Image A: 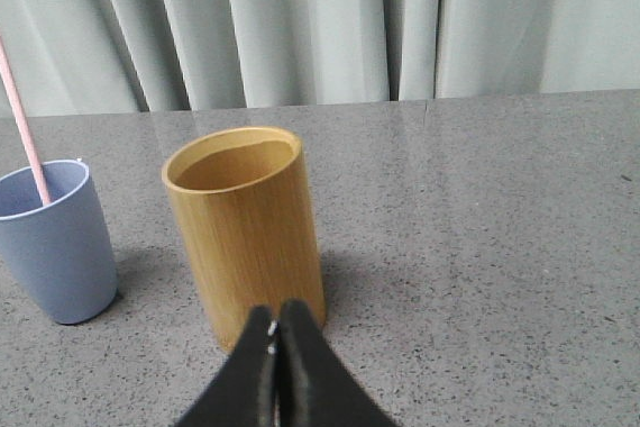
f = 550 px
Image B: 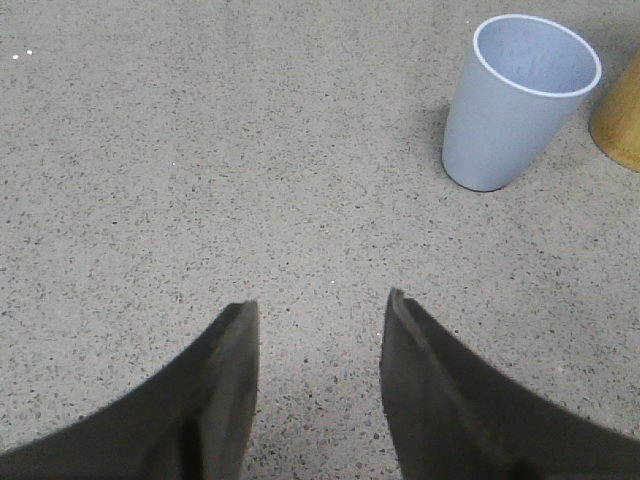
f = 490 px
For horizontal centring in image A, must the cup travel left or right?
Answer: right
